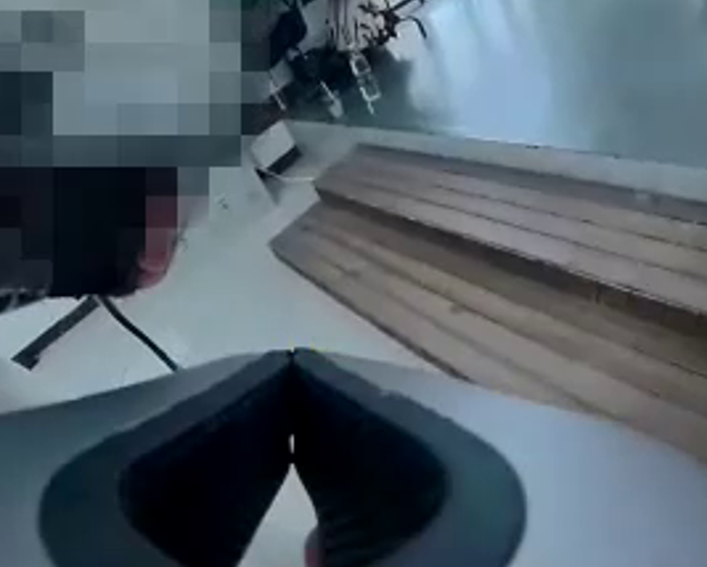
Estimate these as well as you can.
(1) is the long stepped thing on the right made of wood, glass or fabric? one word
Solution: Wood
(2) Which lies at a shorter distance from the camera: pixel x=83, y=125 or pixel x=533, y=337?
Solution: pixel x=83, y=125
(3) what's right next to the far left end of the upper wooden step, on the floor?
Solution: a small white and dark boxy object
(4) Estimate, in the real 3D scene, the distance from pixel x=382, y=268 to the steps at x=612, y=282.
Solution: 2.4 ft
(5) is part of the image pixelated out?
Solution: Yes, the upper left part is pixelated.
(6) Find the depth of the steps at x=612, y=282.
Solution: 3.1 ft
